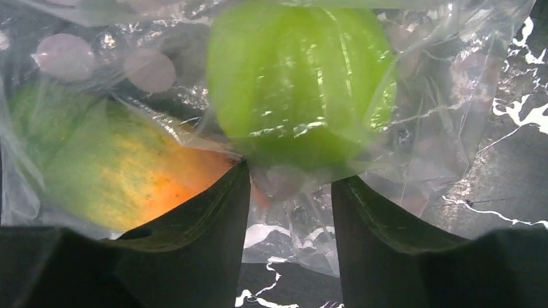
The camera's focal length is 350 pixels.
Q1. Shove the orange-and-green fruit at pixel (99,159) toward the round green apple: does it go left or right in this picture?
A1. Right.

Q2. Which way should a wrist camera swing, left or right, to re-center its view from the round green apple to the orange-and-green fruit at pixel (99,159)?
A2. Left.

